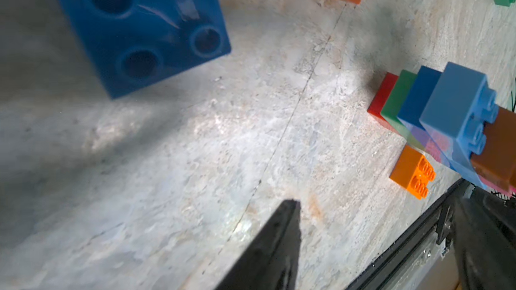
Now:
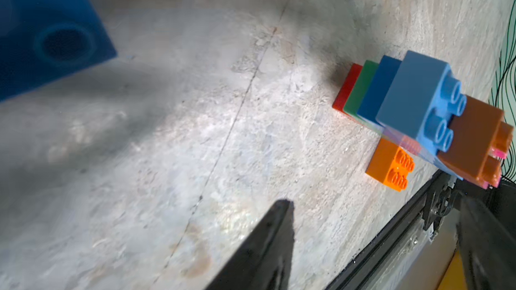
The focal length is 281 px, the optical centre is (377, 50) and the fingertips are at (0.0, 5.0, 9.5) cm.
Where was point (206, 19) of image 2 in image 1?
[280, 26]
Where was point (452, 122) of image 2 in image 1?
[485, 128]
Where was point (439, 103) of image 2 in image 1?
[475, 110]
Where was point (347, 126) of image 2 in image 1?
[377, 131]
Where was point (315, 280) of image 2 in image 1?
[339, 277]
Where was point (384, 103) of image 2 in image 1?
[427, 106]
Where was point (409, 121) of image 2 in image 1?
[451, 123]
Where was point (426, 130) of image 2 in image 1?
[466, 131]
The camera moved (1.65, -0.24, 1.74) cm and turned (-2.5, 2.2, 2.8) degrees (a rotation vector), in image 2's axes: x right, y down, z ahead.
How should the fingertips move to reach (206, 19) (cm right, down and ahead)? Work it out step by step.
Match in image 1: (280, 26)
Lens distortion: small
With the camera's turn undone = (280, 26) rotated by (2.5, -2.2, -2.8) degrees = (266, 18)
Disparity in x = 266 − 206 = 60 px
Pixels from centre = 266 − 377 = -111 px
Depth = (focal length × move right − pixels from centre × move ahead) ÷ disparity = (281 × 1.65 − (-111) × 1.74) ÷ 60 = (463.65 − (-193.14)) ÷ 60 = 656.79 ÷ 60 = 10.9 cm
Right of the camera = (x − centre x) × depth ÷ focal length = (206 − 377) × 10.9 ÷ 281 = -6.6 cm
Down from the camera = (y − centre y) × depth ÷ focal length = (19 − 50) × 10.9 ÷ 281 = -1.2 cm
Offset = (right, down, depth) − fingertips = (-6.6, -1.2, 10.9) − (0.0, 5.0, 9.5) = (-6.6, -6.2, 1.4) cm
Between the fingers? no
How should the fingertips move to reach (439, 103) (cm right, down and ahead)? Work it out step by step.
Match in image 1: (475, 110)
Lens distortion: small
With the camera's turn undone = (475, 110) rotated by (2.5, -2.2, -2.8) degrees = (465, 92)
Disparity in x = 465 − 439 = 26 px
Pixels from centre = 465 − 377 = 88 px
Depth = (focal length × move right − pixels from centre × move ahead) ÷ disparity = (281 × 1.65 − 88 × 1.74) ÷ 26 = (463.65 − 153.12) ÷ 26 = 310.53 ÷ 26 = 11.9 cm
Right of the camera ≈ 2.7 cm
Down from the camera ≈ 2.1 cm
Offset = (right, down, depth) − fingertips = (2.7, 2.1, 11.9) − (0.0, 5.0, 9.5) = (2.7, -2.9, 2.4) cm
Between the fingers? no
